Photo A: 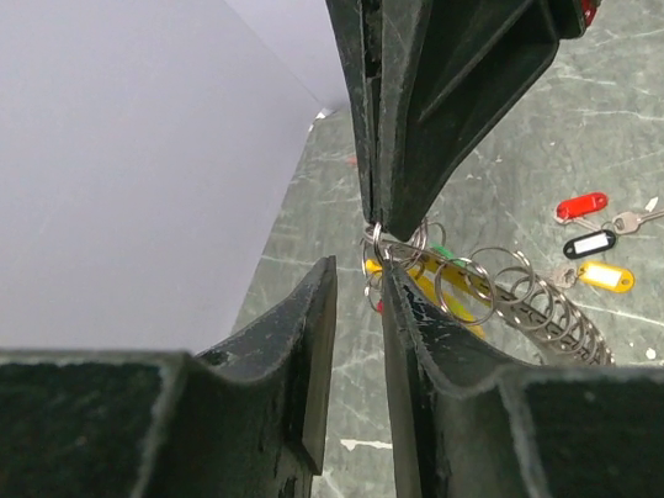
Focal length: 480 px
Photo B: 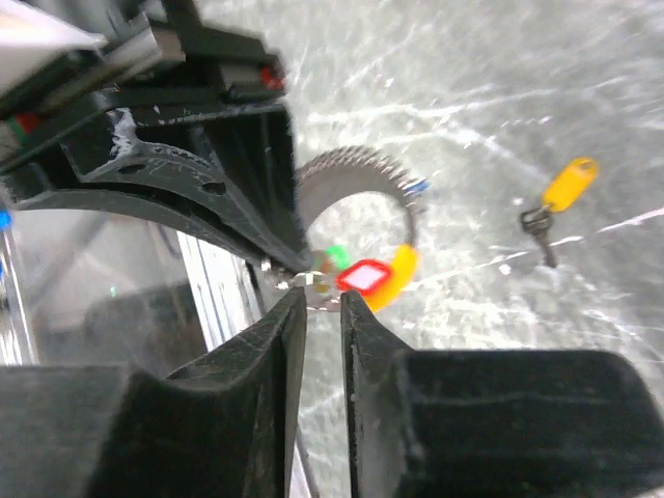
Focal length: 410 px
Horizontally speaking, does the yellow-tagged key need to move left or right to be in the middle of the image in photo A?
left
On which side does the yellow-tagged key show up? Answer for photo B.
right
